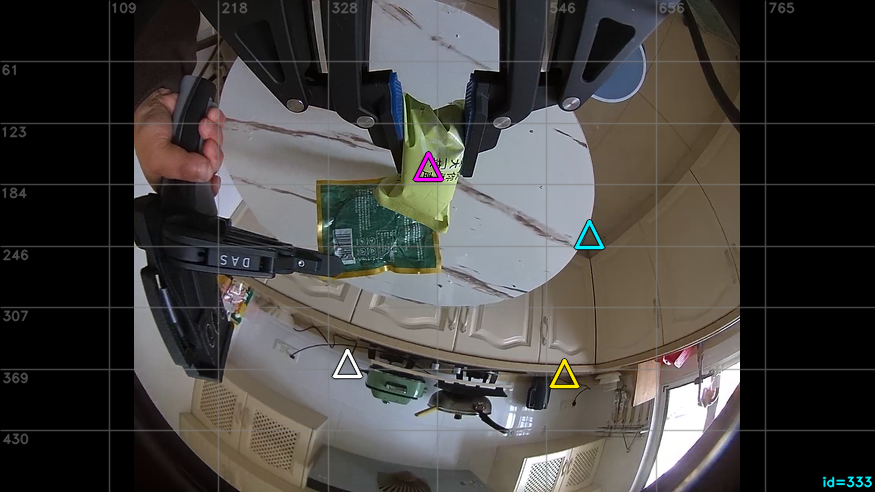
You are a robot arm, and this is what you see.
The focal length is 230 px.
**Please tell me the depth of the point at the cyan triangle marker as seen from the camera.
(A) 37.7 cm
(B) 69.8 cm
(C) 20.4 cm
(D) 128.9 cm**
D

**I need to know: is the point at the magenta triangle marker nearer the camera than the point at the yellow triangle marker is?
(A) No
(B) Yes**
B

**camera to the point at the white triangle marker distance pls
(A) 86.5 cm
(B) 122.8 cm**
B

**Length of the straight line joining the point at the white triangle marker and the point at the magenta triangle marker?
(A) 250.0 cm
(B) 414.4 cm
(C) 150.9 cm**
C

